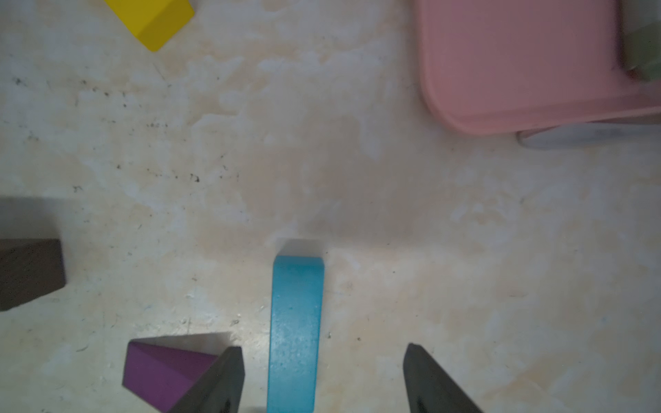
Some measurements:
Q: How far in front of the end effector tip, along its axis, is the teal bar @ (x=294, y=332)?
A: 3cm
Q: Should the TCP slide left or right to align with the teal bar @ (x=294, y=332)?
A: Left
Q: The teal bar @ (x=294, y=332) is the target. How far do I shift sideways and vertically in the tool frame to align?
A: 2cm left, 3cm down
